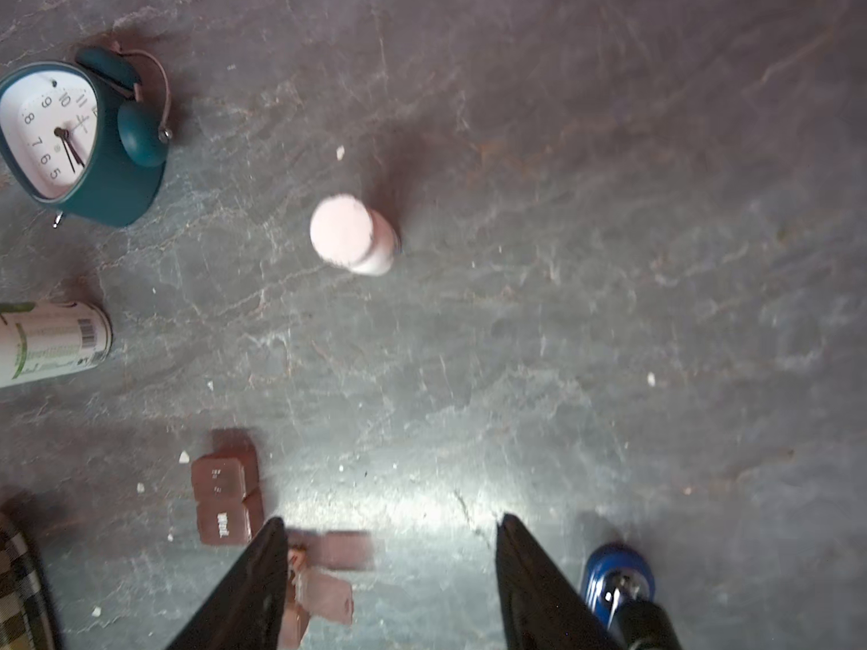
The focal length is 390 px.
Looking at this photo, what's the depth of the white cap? 0.185 m.
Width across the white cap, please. 0.031 m.
